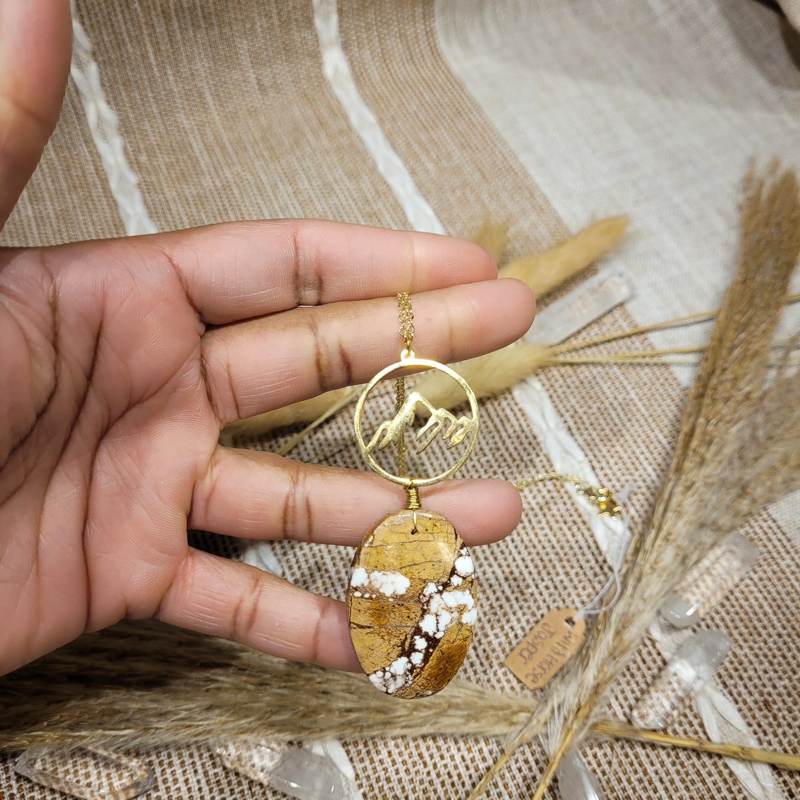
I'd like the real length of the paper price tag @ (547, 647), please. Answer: around 21 millimetres
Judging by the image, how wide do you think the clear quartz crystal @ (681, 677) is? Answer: around 9 millimetres
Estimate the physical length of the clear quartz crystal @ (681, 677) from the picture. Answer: around 30 millimetres
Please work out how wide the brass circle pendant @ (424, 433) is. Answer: around 27 millimetres
